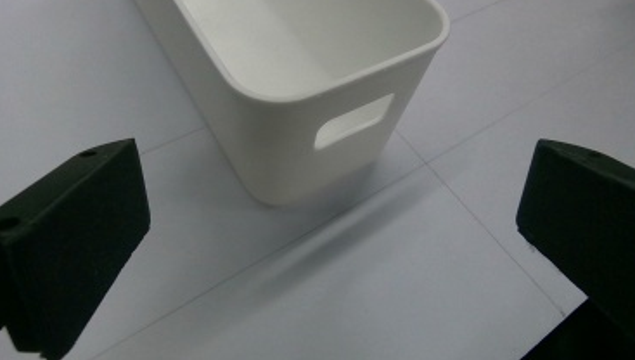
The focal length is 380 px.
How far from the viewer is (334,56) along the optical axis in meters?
0.24

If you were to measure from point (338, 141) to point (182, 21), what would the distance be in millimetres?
81

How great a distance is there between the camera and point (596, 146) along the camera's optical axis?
252 millimetres

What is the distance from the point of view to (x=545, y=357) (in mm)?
181

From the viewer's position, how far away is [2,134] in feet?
0.70

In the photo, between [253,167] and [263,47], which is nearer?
[253,167]

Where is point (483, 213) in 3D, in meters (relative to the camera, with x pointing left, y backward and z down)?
(-0.095, -0.217, 0.019)

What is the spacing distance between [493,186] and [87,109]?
0.835ft

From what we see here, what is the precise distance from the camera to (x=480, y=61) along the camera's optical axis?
0.28 m

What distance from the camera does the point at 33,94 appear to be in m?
0.23

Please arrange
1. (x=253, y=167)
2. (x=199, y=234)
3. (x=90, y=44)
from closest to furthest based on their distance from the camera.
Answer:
1. (x=253, y=167)
2. (x=199, y=234)
3. (x=90, y=44)

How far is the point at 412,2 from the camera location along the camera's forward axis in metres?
0.17

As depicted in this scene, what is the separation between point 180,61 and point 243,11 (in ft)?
0.34

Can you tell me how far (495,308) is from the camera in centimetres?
18.9

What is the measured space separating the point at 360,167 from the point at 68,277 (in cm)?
17.9

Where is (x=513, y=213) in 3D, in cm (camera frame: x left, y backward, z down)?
(-11.3, -21.9, 2.0)

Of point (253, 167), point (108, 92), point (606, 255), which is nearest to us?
point (606, 255)

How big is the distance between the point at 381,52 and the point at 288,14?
0.358ft

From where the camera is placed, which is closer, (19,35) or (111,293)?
(111,293)

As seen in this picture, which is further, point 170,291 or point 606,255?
point 170,291

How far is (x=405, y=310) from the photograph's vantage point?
18.4 centimetres

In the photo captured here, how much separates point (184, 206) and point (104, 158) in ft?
0.44

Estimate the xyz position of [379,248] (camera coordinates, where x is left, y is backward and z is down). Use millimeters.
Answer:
(-33, -200, 36)
